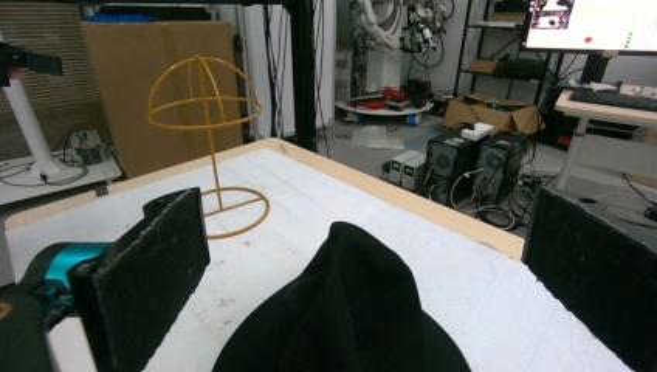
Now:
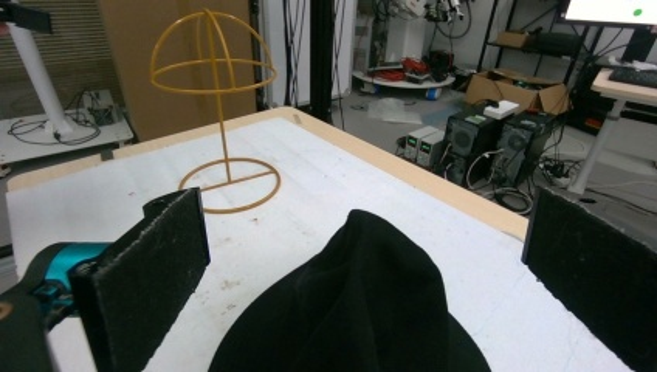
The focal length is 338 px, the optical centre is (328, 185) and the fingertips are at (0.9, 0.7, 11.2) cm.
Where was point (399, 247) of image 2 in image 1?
[373, 250]
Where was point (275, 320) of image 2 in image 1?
[269, 330]
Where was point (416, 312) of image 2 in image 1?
[392, 307]
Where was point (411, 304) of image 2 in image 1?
[387, 300]
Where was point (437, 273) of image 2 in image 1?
[409, 272]
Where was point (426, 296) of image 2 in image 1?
[401, 293]
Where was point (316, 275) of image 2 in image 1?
[303, 280]
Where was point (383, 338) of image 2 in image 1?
[365, 331]
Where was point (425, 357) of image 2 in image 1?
[403, 347]
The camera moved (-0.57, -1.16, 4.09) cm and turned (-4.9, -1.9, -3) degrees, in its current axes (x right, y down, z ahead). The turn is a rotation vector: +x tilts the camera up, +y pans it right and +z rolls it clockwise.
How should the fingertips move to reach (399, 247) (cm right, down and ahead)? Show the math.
Same point in image 1: (373, 250)
Lens distortion: small
Corrected for the turn = (373, 250) rotated by (4.9, 1.9, 3) degrees = (381, 223)
Parallax in y = 223 - 247 = -24 px
Pixels from centre = 223 - 185 = 38 px
Depth = (focal length * move down - pixels from centre * move ahead) / parallax = (338 * (-1.16) - 38 * 4.09) / (-24) = (-392.08 - 155.42) / (-24) = -547.5 / (-24) = 22.8 cm
Right of the camera = (x - centre x) * depth / focal length = (399 - 328) * 22.8 / 338 = 4.8 cm
Down from the camera = (y - centre y) * depth / focal length = (247 - 185) * 22.8 / 338 = 4.2 cm
From the fingertips = (right, down, depth) - fingertips = (4.8, 4.2, 22.8) - (0.9, 0.7, 11.2) = (3.9, 3.5, 11.6) cm
If I closed now, would that point be between the fingertips? no
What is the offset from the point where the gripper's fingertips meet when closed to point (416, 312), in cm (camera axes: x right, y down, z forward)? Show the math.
Same point in image 1: (392, 307)
Lens distortion: small
Corrected for the turn = (392, 307) rotated by (4.9, 1.9, 3) degrees = (396, 279)
Parallax in y = 279 - 312 = -33 px
Pixels from centre = 279 - 185 = 94 px
Depth = (focal length * move down - pixels from centre * move ahead) / parallax = (338 * (-1.16) - 94 * 4.09) / (-33) = (-392.08 - 384.46) / (-33) = -776.54 / (-33) = 23.5 cm
Right of the camera = (x - centre x) * depth / focal length = (416 - 328) * 23.5 / 338 = 6.1 cm
Down from the camera = (y - centre y) * depth / focal length = (312 - 185) * 23.5 / 338 = 8.8 cm
From the fingertips = (right, down, depth) - fingertips = (6.1, 8.8, 23.5) - (0.9, 0.7, 11.2) = (5.2, 8.1, 12.3) cm
If I closed now, would that point be between the fingertips? no
